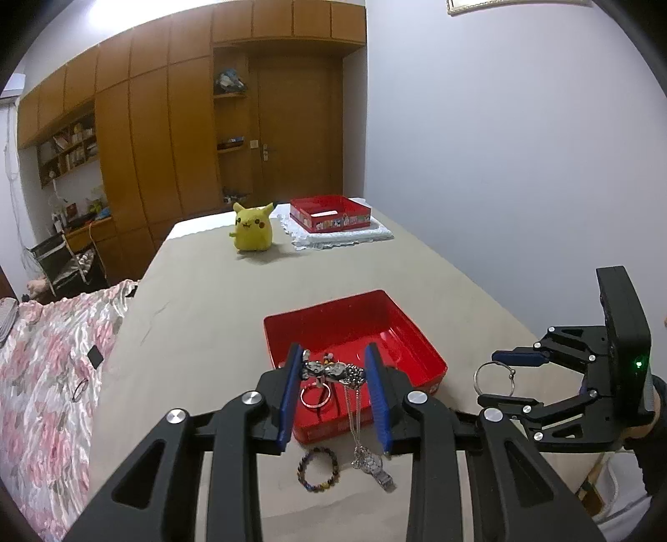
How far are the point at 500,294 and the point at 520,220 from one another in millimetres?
413

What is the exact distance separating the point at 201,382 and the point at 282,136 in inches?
104.56

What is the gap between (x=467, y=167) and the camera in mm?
1152

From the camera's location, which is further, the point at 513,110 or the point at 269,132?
the point at 269,132

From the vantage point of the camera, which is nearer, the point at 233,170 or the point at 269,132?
the point at 233,170

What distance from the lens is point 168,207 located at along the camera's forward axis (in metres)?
1.817

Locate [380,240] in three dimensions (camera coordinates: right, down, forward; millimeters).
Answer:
(167, -153, 892)

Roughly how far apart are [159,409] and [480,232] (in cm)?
148.2

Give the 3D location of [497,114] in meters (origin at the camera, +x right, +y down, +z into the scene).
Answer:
(0.781, -0.813, 0.835)

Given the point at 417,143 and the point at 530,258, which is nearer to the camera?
the point at 530,258

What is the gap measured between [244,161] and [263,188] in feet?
1.740

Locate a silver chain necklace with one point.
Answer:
(333, 370)

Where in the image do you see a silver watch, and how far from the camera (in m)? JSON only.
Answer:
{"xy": [375, 468], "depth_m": 0.278}

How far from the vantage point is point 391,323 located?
52.0 centimetres

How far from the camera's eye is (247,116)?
1849 millimetres

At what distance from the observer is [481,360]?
43.9 centimetres

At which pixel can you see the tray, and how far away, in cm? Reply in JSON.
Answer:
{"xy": [417, 332], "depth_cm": 43.4}

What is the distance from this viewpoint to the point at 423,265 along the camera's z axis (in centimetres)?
75.0

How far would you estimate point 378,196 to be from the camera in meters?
2.172

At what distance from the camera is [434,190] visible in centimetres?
146.9
